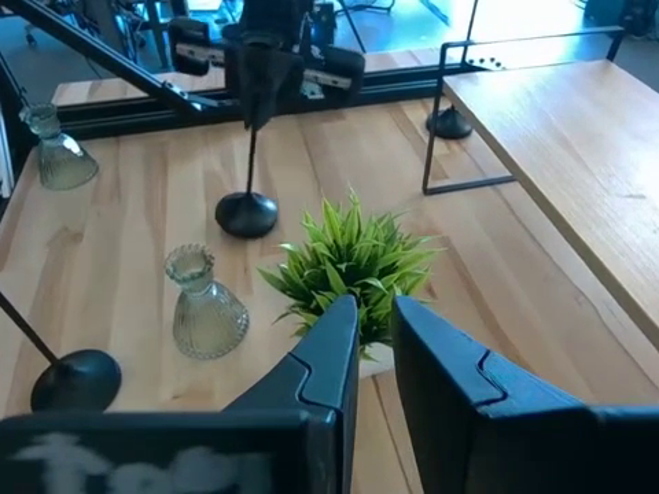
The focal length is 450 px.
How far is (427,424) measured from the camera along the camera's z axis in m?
0.081

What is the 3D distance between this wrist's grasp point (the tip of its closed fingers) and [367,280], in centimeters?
17.1

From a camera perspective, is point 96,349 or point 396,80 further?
point 396,80

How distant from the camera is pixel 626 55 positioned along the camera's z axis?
2747mm

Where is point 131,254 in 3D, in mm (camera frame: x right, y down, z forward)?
(-214, 8, 487)

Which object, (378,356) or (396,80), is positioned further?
(396,80)

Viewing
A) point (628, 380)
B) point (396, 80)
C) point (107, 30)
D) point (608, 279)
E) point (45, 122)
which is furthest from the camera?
point (107, 30)

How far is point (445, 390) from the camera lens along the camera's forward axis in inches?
2.80

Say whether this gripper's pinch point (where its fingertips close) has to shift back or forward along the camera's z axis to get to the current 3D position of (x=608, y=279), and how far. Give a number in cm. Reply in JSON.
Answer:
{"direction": "forward", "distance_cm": 16.1}

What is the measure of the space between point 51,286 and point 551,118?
0.510 meters

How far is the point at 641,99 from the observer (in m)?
0.416

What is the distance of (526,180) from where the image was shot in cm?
33.9

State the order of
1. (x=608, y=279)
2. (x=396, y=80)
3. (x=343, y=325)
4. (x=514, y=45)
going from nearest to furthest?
(x=343, y=325), (x=608, y=279), (x=514, y=45), (x=396, y=80)

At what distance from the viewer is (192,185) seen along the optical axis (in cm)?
56.8

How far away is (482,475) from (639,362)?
1.374 ft

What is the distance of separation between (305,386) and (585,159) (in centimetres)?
36.5

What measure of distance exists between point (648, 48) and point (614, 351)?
130.89 inches

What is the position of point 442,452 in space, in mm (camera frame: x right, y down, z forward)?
(19, 34, 74)

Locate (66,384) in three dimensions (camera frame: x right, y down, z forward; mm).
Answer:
(-211, 111, 363)

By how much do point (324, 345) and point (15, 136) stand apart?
0.683m

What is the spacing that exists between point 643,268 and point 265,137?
0.499 meters

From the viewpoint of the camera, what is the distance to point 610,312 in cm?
42.3

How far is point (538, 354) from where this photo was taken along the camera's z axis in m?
0.392

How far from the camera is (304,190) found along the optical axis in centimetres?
55.9

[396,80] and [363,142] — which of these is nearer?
[363,142]

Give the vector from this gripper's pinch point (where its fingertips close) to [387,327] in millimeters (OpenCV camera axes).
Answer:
(27, 37, 198)

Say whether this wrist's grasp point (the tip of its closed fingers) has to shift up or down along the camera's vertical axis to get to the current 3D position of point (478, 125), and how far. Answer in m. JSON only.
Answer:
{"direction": "up", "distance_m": 0.127}
